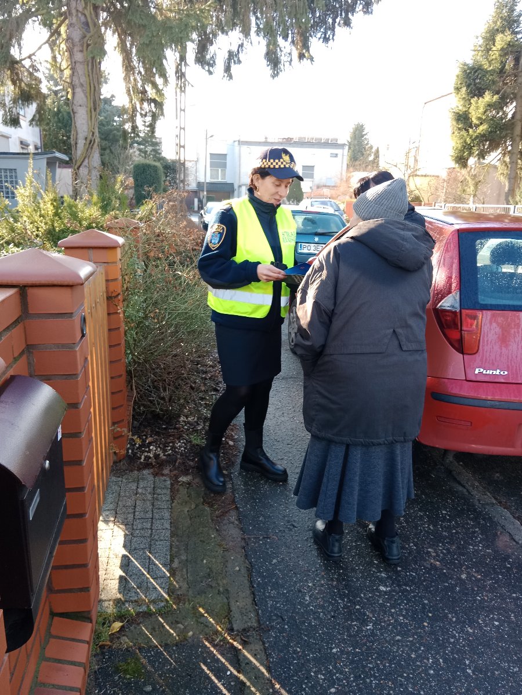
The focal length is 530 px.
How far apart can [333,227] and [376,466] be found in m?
7.50

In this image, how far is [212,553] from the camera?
105 inches

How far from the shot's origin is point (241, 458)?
3617 millimetres

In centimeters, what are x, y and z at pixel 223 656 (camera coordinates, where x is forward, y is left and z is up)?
(208, 15, -121)

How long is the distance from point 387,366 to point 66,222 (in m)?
3.58

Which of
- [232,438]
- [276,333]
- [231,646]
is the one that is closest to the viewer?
[231,646]

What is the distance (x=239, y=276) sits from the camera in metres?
2.88

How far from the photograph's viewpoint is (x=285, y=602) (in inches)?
94.3

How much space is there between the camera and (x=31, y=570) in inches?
44.6

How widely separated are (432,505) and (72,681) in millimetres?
2255

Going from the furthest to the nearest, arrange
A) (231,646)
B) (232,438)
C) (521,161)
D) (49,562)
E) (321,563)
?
(521,161), (232,438), (321,563), (231,646), (49,562)

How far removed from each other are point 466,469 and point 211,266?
2.28m

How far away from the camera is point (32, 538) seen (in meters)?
1.14

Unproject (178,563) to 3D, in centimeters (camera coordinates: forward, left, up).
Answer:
(257, 40, -104)

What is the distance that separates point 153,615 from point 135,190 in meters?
20.0

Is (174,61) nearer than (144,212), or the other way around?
(144,212)

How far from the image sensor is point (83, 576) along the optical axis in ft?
6.28

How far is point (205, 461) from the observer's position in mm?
3299

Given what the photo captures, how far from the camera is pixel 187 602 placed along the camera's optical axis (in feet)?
7.67

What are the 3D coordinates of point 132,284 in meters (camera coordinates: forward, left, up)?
(3.75, 0.91, 0.45)

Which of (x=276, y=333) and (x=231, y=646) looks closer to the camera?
(x=231, y=646)

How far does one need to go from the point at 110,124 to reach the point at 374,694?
3444 cm

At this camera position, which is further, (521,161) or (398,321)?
(521,161)
